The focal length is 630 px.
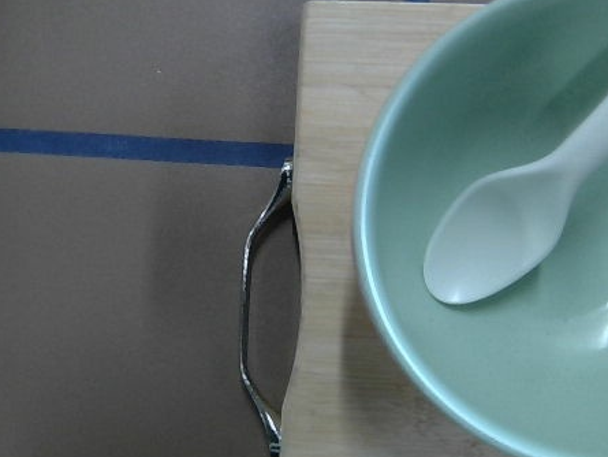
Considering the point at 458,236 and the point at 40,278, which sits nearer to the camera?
the point at 458,236

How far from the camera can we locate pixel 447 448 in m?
0.236

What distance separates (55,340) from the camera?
25.9 cm

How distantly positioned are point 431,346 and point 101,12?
0.194 meters

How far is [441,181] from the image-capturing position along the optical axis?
0.704ft

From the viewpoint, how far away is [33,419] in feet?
0.840

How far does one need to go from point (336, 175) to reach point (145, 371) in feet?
0.366

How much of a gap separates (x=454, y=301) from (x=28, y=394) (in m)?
0.176

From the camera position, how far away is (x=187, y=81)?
267 millimetres

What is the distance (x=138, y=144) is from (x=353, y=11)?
102 millimetres

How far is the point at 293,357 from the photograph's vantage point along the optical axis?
255mm

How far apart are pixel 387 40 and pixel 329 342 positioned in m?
0.119

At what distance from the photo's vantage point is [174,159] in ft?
0.866

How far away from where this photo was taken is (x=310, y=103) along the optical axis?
24.9 centimetres

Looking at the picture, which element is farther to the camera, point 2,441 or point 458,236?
point 2,441

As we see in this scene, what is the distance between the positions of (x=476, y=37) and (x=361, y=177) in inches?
2.04

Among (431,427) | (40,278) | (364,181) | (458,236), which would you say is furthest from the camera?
(40,278)

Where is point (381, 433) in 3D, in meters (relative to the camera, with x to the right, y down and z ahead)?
(0.029, 0.077, 0.237)

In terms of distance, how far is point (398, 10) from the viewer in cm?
25.2

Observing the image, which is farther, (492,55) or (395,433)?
(395,433)

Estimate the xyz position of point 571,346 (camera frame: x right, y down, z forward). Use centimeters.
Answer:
(9.0, 4.0, 21.3)

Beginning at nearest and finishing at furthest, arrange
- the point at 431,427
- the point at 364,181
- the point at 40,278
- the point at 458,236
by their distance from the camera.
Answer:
the point at 364,181
the point at 458,236
the point at 431,427
the point at 40,278

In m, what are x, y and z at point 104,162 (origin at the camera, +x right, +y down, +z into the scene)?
(-0.084, -0.028, 0.265)
